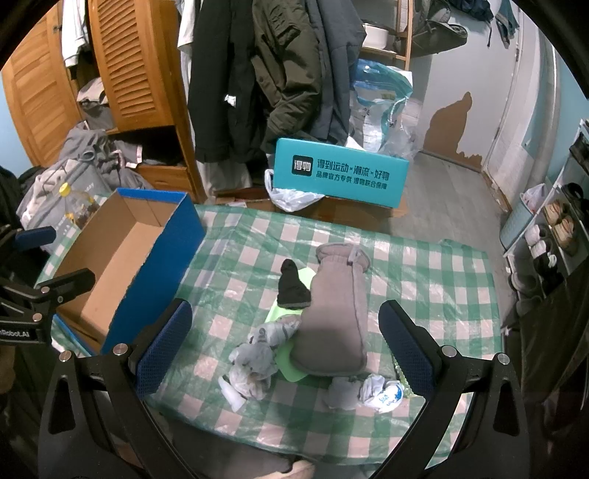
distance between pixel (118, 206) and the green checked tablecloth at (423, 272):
667 millimetres
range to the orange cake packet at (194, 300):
not in the image
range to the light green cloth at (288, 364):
296 millimetres
